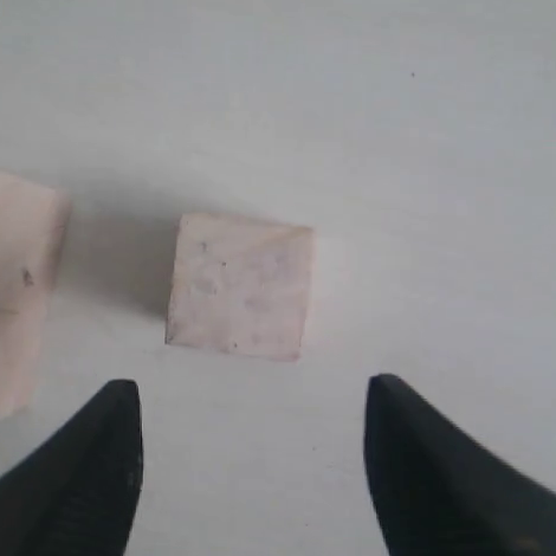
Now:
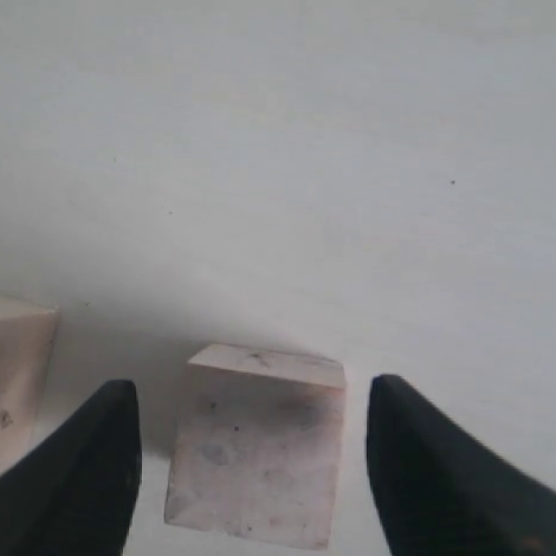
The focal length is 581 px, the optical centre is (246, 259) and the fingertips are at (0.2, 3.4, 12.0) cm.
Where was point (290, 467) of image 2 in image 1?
[268, 294]
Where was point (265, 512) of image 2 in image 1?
[248, 332]
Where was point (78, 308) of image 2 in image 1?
[87, 198]
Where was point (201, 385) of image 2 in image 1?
[193, 229]
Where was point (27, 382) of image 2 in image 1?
[44, 254]
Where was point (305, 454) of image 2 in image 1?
[281, 283]
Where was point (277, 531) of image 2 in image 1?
[258, 347]
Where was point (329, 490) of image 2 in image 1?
[300, 311]
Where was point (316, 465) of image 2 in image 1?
[290, 291]
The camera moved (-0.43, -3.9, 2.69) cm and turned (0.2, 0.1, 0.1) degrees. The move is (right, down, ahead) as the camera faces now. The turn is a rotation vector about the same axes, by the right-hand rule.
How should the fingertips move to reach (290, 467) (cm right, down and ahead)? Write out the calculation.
In image 1: (268, 294)
Lens distortion: small
Without the rotation = (268, 294) rotated by (-0.2, -0.1, -0.1) degrees = (267, 296)
Shift in y = 296 − 467 = -171 px
Pixels from centre = 296 − 259 = 37 px
Depth = (focal length × move down − pixels from centre × move ahead) ÷ shift = (581 × (-3.9) − 37 × 2.69) ÷ (-171) = (-2265.9 − 99.53) ÷ (-171) = -2365.43 ÷ (-171) = 13.8 cm
Right of the camera = (x − centre x) × depth ÷ focal length = (290 − 246) × 13.8 ÷ 581 = 1.0 cm
Down from the camera = (y − centre y) × depth ÷ focal length = (467 − 259) × 13.8 ÷ 581 = 4.9 cm
From the fingertips = (right, down, depth) − fingertips = (1.0, 4.9, 13.8) − (0.2, 3.4, 12.0) = (0.8, 1.5, 1.8) cm
Between the fingers? no
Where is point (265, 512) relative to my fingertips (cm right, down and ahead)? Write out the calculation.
In image 1: (248, 332)
Lens distortion: small
Without the rotation = (248, 332) rotated by (-0.2, -0.1, -0.1) degrees = (247, 334)
Shift in y = 334 − 512 = -178 px
Pixels from centre = 334 − 259 = 75 px
Depth = (focal length × move down − pixels from centre × move ahead) ÷ shift = (581 × (-3.9) − 75 × 2.69) ÷ (-178) = (-2265.9 − 201.75) ÷ (-178) = -2467.65 ÷ (-178) = 13.9 cm
Right of the camera = (x − centre x) × depth ÷ focal length = (265 − 246) × 13.9 ÷ 581 = 0.5 cm
Down from the camera = (y − centre y) × depth ÷ focal length = (512 − 259) × 13.9 ÷ 581 = 6.1 cm
From the fingertips = (right, down, depth) − fingertips = (0.5, 6.1, 13.9) − (0.2, 3.4, 12.0) = (0.3, 2.7, 1.9) cm
Between the fingers? no
